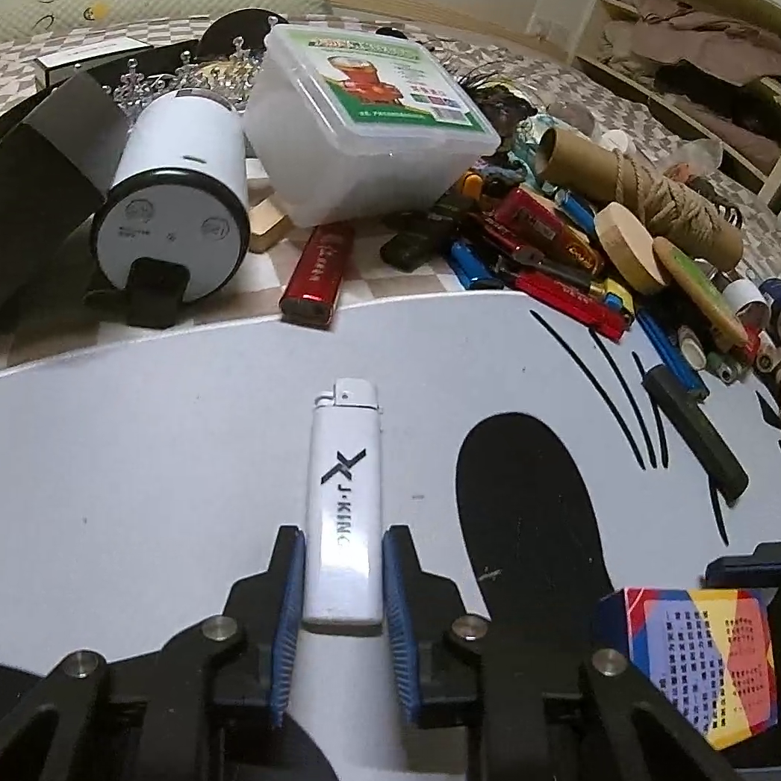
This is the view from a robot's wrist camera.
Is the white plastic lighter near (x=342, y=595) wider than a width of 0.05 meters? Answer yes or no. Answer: no
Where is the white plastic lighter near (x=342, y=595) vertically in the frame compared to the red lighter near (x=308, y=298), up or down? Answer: down
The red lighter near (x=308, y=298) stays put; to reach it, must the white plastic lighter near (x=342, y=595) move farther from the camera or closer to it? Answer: farther
